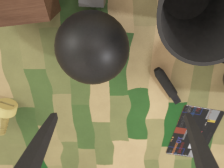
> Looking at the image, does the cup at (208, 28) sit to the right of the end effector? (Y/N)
Y
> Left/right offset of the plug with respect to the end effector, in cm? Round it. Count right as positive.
+4
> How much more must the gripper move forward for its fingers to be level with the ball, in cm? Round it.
6
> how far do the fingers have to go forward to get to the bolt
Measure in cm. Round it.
10
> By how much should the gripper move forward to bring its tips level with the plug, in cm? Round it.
11
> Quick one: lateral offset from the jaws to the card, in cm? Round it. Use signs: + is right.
+10
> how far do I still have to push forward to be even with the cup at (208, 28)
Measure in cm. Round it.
9
